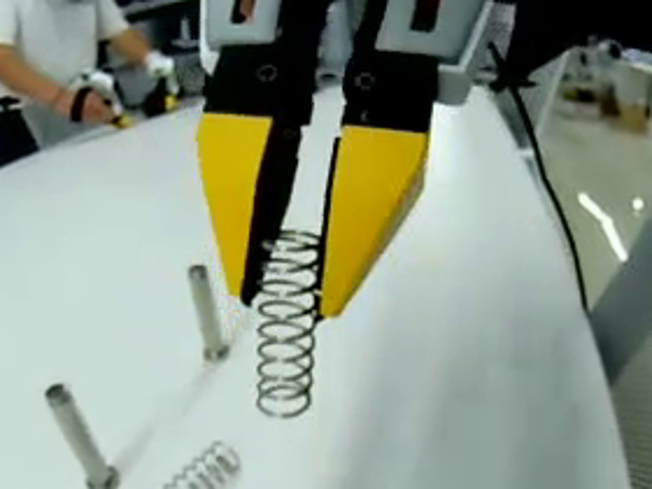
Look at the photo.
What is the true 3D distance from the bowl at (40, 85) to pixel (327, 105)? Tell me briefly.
The camera can't see the bowl from here.
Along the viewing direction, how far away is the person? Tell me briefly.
From the viewpoint of this photo, the person is 1.119 metres away.
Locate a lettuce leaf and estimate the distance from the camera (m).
I'd need a view that shows the lettuce leaf, and this one doesn't.
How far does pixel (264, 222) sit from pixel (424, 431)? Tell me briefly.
A string stretched from pixel (424, 431) to pixel (264, 222) would measure 0.149 metres.
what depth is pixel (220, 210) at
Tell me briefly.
Pixel (220, 210) has a depth from the camera of 0.121 metres.
